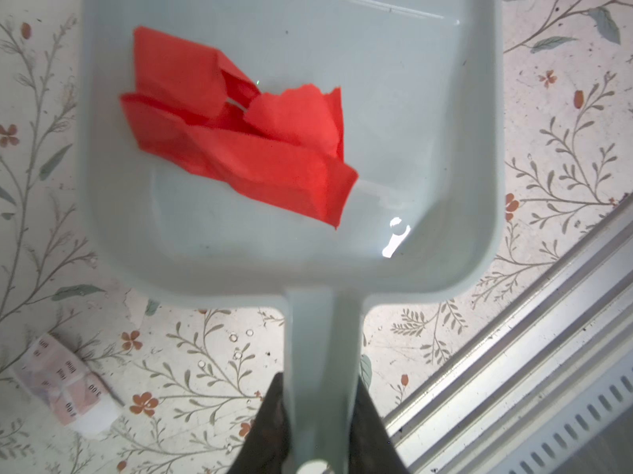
Q1. What's the depth of point x=622, y=204 in this frame in inches?
A1. 7.5 inches

Q2. Point x=544, y=179 is how far from the camera in inches?
A2. 7.3 inches

Q3. how far away is point x=616, y=450 from point x=98, y=446
(Unit: inches)
A3. 16.1 inches

